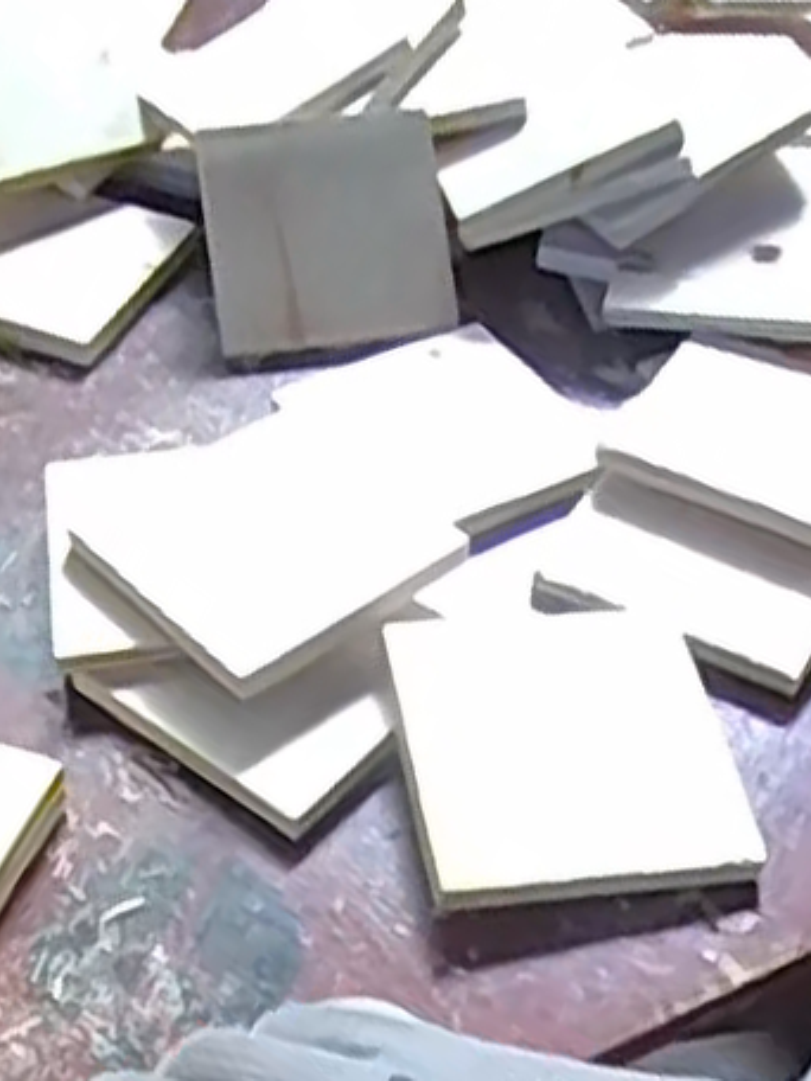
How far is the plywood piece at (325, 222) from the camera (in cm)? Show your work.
Opposite edges: (206, 248), (447, 217)
Real size ≈ 9.3 cm
Size in pixels = √((447 − 206)² + (248 − 217)²) = 243 px
Focal length ≈ 1650 px
Distance = focal length × real size ÷ size in pixels = 1650 × 9.3 ÷ 243 = 63.1 cm
